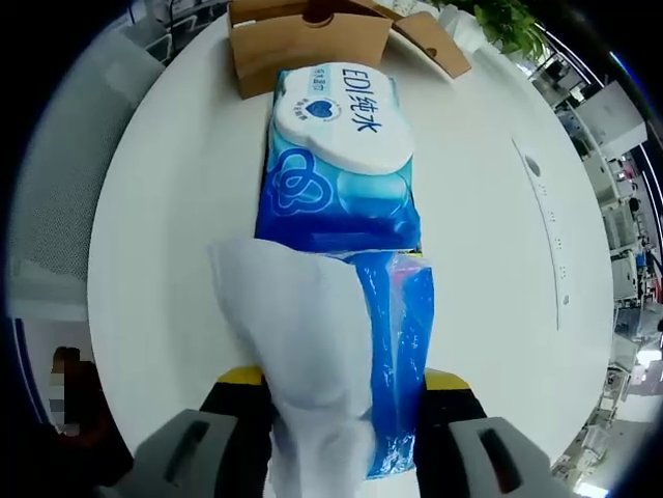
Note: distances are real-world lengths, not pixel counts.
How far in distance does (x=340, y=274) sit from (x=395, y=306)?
0.081 feet

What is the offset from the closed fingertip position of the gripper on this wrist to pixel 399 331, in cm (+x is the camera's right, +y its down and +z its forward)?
(1.0, -3.1, -5.0)

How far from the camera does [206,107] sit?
15.3cm

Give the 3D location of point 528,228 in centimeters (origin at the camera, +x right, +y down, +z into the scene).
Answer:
(22.5, -4.6, 19.2)

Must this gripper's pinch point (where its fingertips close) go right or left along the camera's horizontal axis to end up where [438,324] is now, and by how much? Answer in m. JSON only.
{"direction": "right", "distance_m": 0.062}

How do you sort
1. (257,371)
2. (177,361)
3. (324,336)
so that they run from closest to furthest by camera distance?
1. (324,336)
2. (257,371)
3. (177,361)

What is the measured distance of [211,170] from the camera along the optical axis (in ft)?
0.475

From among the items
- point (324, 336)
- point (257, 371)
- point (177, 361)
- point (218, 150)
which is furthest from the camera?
point (218, 150)

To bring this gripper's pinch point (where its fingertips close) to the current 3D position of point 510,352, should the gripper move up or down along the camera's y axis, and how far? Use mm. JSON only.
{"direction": "down", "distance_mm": 32}

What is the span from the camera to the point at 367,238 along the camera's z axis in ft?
0.366

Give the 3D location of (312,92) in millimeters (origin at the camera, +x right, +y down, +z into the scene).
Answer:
(-18, -98, 94)

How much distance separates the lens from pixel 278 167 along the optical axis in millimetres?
93

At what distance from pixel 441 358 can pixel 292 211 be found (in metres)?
0.151

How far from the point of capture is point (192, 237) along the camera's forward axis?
5.31 inches

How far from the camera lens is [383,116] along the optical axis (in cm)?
9.7

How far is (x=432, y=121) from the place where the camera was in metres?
0.190

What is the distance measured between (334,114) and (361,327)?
0.100 m

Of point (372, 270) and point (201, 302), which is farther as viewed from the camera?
point (201, 302)

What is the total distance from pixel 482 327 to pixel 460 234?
0.277ft

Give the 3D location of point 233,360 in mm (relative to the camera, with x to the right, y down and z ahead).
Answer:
(-76, 65, 127)

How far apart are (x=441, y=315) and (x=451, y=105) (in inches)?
10.46

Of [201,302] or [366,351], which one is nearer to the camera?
[366,351]

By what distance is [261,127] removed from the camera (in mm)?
158

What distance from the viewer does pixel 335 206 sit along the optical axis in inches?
3.91

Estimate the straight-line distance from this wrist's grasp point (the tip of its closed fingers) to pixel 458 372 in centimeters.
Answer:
9.5

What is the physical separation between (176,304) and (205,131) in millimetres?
160
